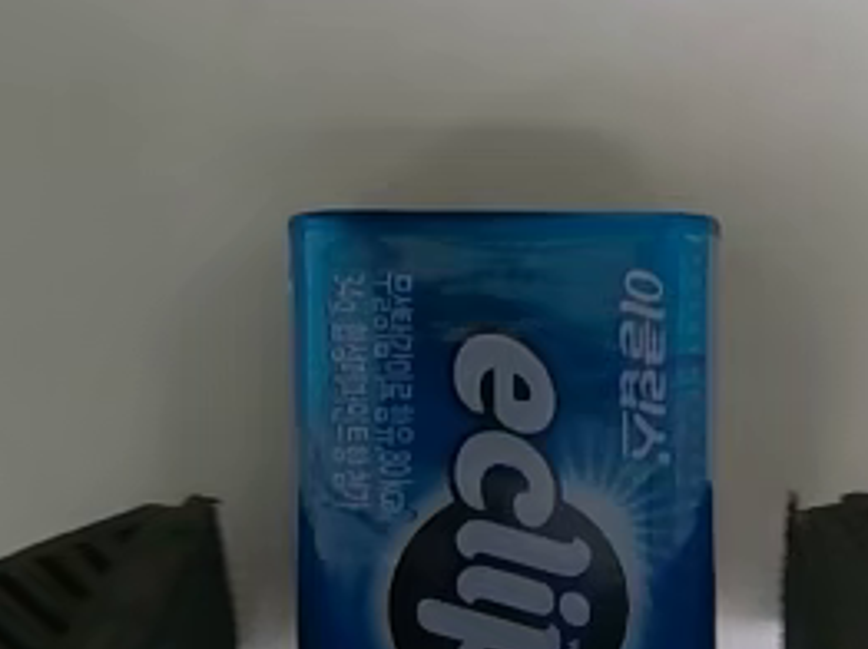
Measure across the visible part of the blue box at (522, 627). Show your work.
Physical size ≈ 3.4 cm
Edge pixels: (299, 627), (713, 627)
Size in pixels = 713 - 299 = 414 px
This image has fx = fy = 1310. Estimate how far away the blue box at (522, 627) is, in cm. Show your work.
Depth = focal length * physical size / size in pixels = 1310 * 3.4 / 414 = 10.8 cm
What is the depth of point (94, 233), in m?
0.14
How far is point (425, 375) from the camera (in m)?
0.10
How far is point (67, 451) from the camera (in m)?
0.14
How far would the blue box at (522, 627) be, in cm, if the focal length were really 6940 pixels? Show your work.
Depth = focal length * physical size / size in pixels = 6940 * 3.4 / 414 = 57.0 cm
